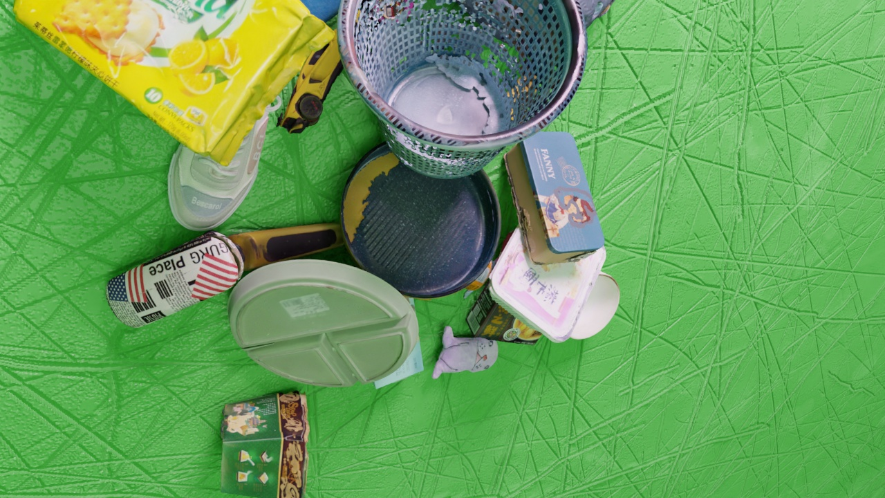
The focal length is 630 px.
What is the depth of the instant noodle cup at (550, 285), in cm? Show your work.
Opposite edges: (602, 247), (558, 342)
Real size ~ 14.4 cm
Apparent size = sqrt((602 - 558)**2 + (342 - 247)**2) = 105 px
Distance from the camera = focal length * real size / apparent size = 630 * 14.4 / 105 = 86.4 cm
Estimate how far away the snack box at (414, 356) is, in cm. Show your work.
Opposite edges: (411, 297), (377, 389)
Real size ~ 13.2 cm
Apparent size = sqrt((411 - 377)**2 + (389 - 297)**2) = 98 px
Distance from the camera = focal length * real size / apparent size = 630 * 13.2 / 98 = 84.9 cm
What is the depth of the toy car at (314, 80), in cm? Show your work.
Opposite edges: (335, 39), (292, 133)
Real size ~ 10.9 cm
Apparent size = sqrt((335 - 292)**2 + (133 - 39)**2) = 103 px
Distance from the camera = focal length * real size / apparent size = 630 * 10.9 / 103 = 66.7 cm
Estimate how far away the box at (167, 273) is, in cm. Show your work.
Opposite edges: (112, 310), (240, 250)
Real size ~ 15.2 cm
Apparent size = sqrt((240 - 112)**2 + (310 - 250)**2) = 141 px
Distance from the camera = focal length * real size / apparent size = 630 * 15.2 / 141 = 67.9 cm
